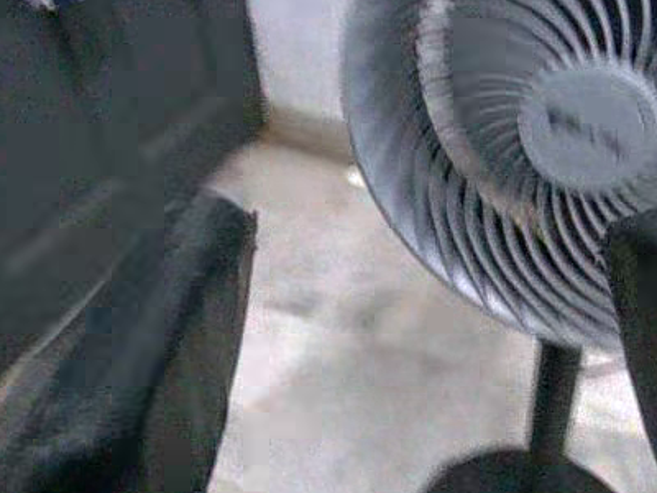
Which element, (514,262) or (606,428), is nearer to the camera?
(514,262)

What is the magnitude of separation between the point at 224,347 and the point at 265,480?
844 mm

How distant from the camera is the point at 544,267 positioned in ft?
1.078

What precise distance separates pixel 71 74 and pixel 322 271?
19.16 inches

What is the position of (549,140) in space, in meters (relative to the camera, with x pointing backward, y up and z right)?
(-0.293, 0.048, 0.100)

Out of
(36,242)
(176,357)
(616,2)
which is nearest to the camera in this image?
(176,357)

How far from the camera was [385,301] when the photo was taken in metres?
1.053

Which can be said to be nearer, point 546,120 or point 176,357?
point 176,357

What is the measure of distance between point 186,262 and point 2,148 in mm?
959

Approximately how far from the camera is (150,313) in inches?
2.75

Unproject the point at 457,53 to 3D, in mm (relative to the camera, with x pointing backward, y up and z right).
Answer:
(-310, 92, 61)

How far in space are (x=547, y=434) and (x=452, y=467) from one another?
11.06 inches

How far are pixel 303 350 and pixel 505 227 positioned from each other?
0.698 meters

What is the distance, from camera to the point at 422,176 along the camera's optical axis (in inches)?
13.79

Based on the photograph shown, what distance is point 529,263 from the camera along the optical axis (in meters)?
0.337

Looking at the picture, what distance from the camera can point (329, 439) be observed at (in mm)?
900

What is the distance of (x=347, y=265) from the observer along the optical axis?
112.1 cm

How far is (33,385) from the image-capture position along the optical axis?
6.4 centimetres

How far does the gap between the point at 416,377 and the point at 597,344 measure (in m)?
0.634

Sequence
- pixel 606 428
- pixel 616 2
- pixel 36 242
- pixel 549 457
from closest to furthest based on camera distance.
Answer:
pixel 616 2 → pixel 549 457 → pixel 606 428 → pixel 36 242

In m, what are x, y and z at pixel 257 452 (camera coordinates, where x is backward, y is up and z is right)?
(-0.903, -0.269, -0.092)

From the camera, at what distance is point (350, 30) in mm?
301
